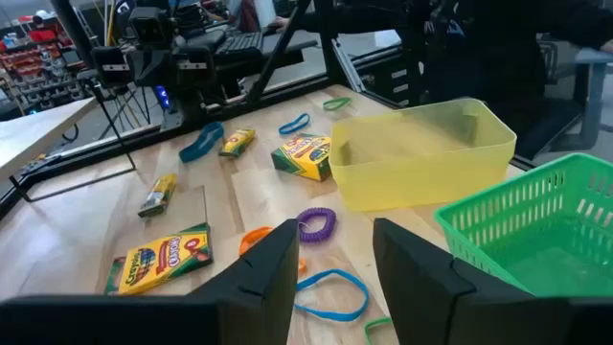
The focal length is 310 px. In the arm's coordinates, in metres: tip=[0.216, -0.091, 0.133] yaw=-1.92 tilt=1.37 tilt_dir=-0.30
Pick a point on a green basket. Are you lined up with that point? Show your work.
Green basket: pixel (529, 229)
Spot straight below the gripper: below the picture
Offset right in the picture ≈ 0.160 m
Offset up in the picture ≈ 0.130 m
Picture right, in the arm's axes = (cos(yaw), sin(yaw)) = (cos(-1.92), sin(-1.92)) = (-0.342, -0.940)
Picture up, in the arm's axes = (-sin(yaw), cos(yaw)) = (0.940, -0.342)
Move = offset right × picture right + offset up × picture up = 0.160 × (-0.342, -0.940) + 0.130 × (0.940, -0.342) = (0.067, -0.195) m
Goal = tip + move = (0.216, -0.091) + (0.067, -0.195) = (0.283, -0.286) m
Length of the move = √(0.067² + (-0.195)²) = 0.206 m
Lined up (within 0.02 m)? 0.206 ≥ 0.02, so no
